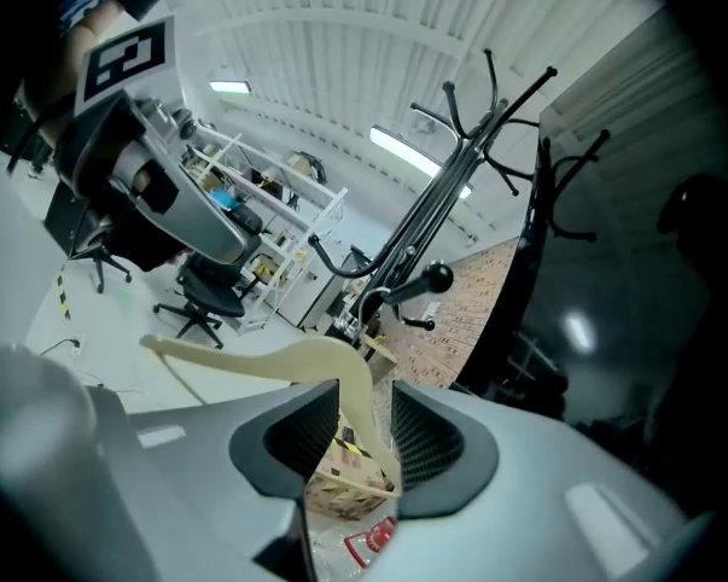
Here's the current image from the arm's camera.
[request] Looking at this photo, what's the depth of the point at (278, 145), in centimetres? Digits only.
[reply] 244.3
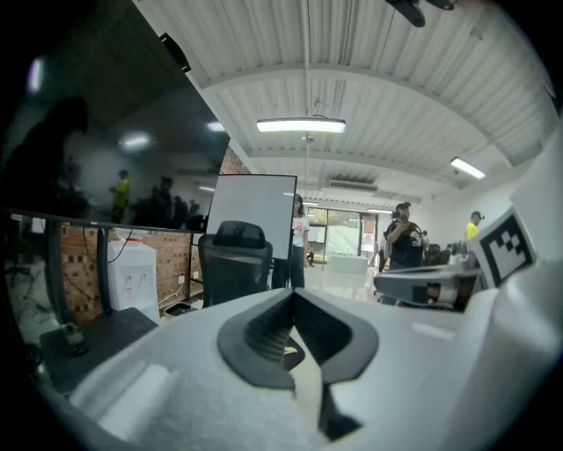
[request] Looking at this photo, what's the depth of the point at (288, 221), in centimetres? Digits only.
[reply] 124.7
